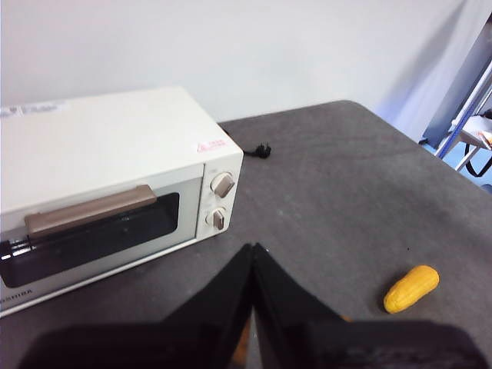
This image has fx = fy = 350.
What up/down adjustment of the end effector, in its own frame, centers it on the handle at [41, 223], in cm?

Down by 9.4 cm

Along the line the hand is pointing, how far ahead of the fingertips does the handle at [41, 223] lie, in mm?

223 mm

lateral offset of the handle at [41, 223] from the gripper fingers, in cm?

Left by 21.9 cm

